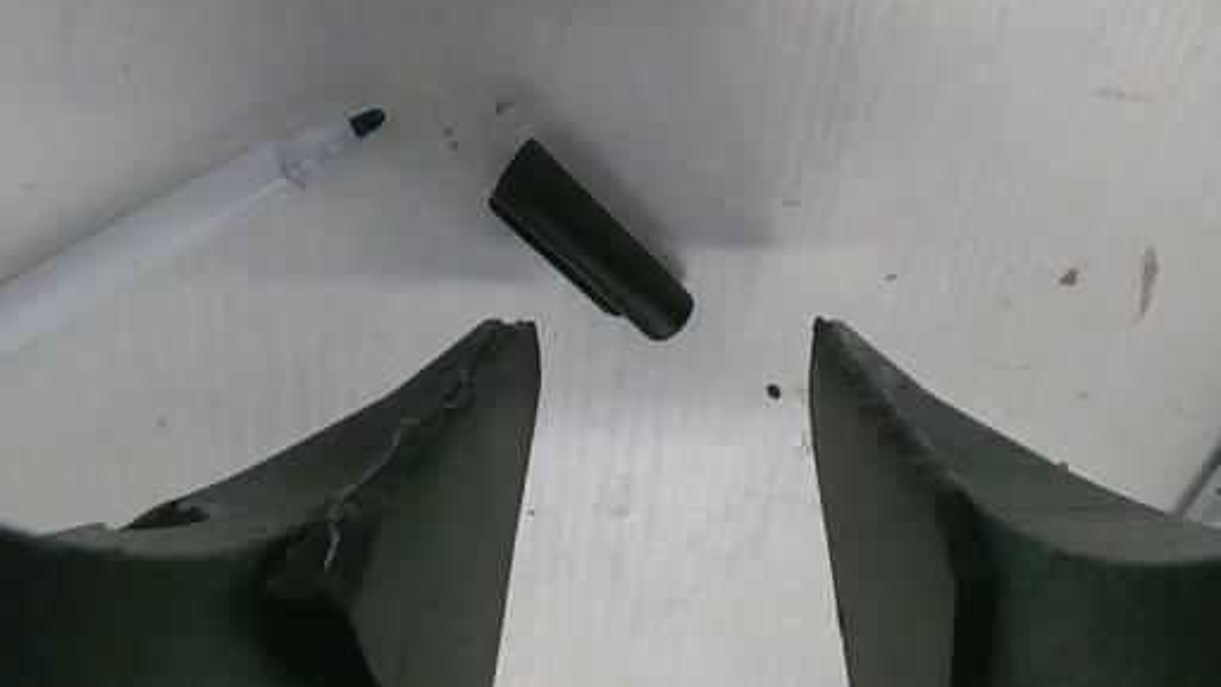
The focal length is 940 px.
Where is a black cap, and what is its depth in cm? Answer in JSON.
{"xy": [537, 199], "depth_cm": 15.1}
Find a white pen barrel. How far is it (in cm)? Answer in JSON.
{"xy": [98, 265], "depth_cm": 15.0}
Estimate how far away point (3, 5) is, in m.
0.135
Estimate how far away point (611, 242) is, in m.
0.157
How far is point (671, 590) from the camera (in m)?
0.204
